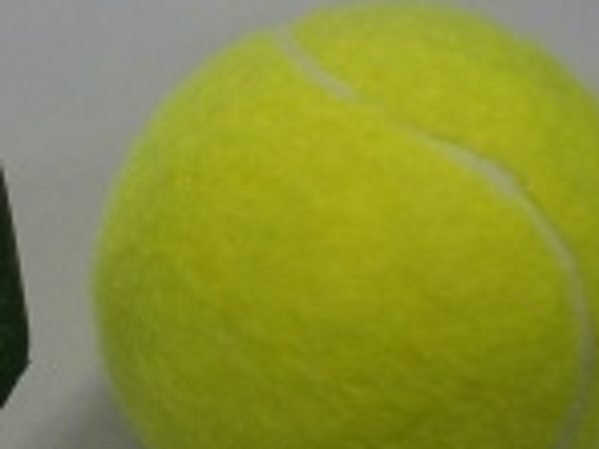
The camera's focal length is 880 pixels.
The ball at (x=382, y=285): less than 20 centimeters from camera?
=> Yes
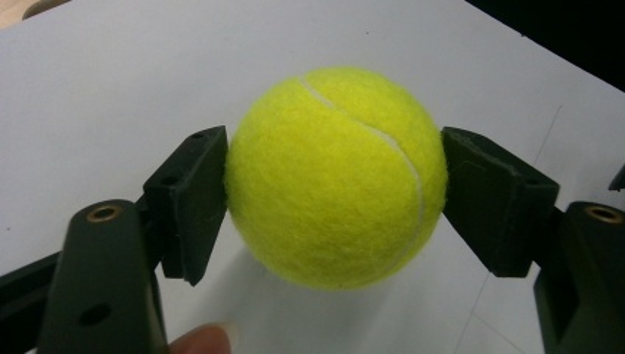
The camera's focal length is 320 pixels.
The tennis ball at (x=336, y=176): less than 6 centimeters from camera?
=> No
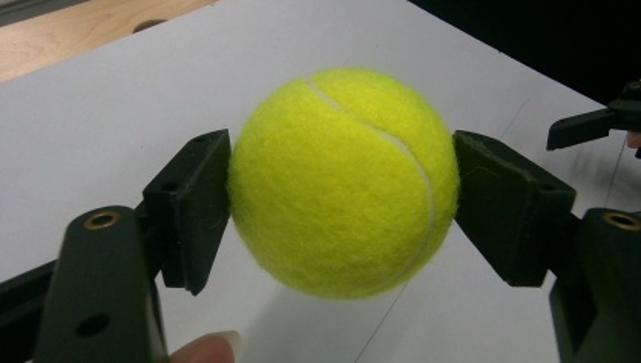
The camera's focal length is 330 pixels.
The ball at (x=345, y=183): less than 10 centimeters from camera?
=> Yes
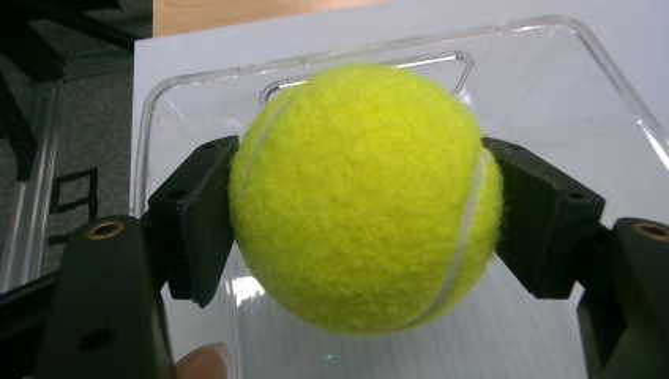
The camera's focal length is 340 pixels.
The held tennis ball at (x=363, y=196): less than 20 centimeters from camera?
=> Yes
